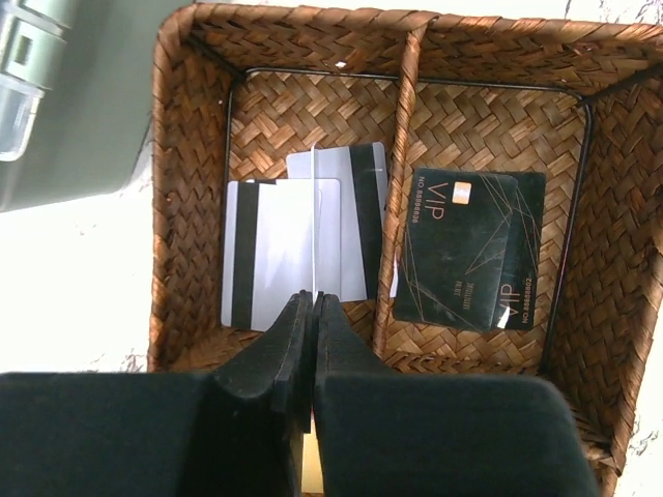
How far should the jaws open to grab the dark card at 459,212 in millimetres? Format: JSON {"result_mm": 54}
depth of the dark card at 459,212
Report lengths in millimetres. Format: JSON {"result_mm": 218}
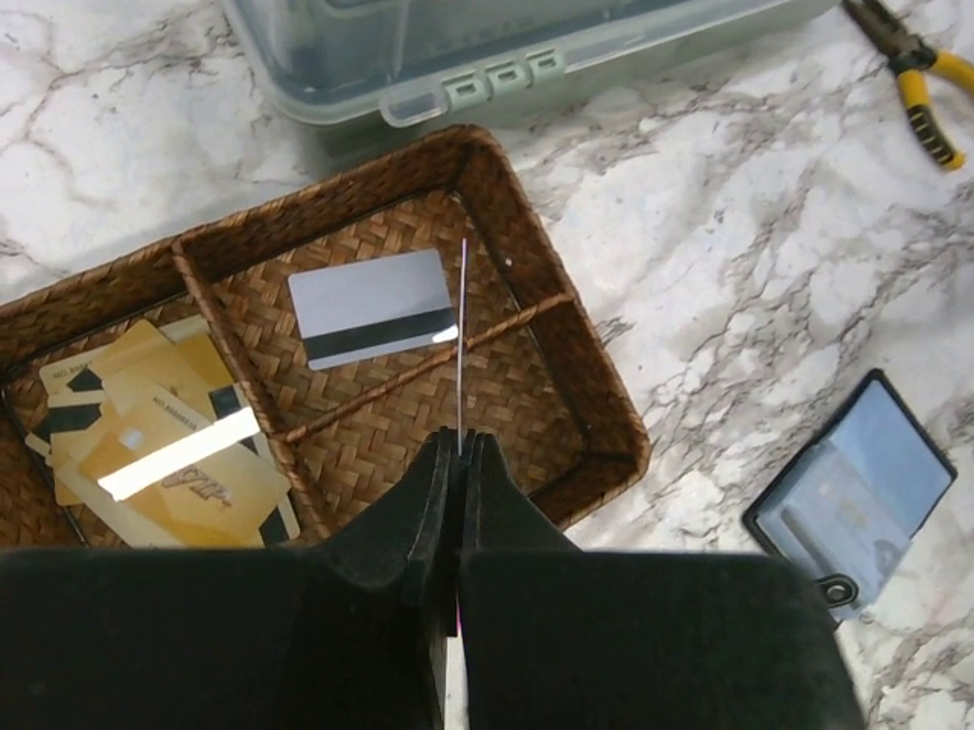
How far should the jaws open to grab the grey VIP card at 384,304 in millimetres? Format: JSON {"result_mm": 53}
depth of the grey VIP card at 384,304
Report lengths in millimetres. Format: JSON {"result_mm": 338}
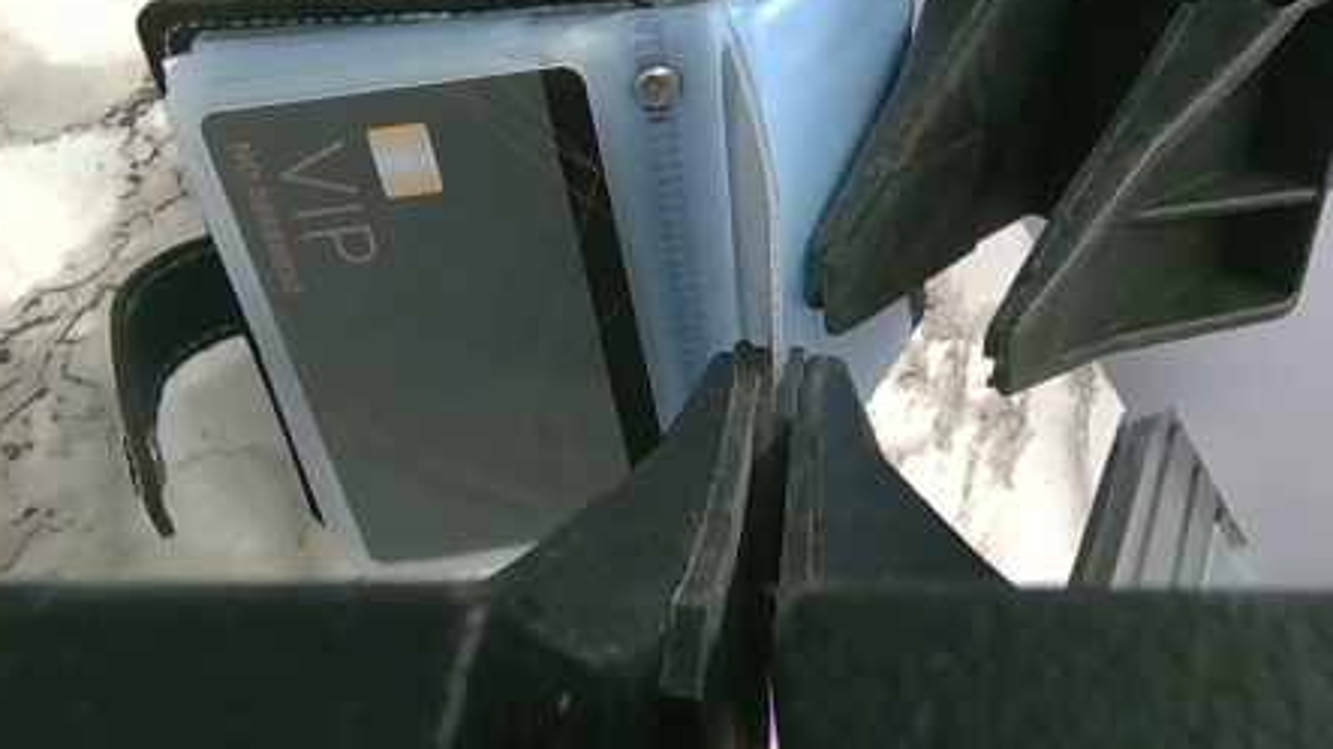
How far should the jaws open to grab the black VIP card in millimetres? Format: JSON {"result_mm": 55}
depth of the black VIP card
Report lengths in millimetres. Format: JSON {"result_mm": 176}
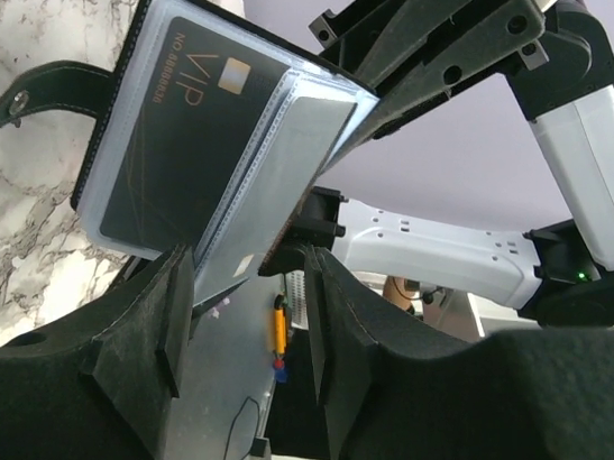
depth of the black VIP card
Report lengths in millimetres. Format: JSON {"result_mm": 155}
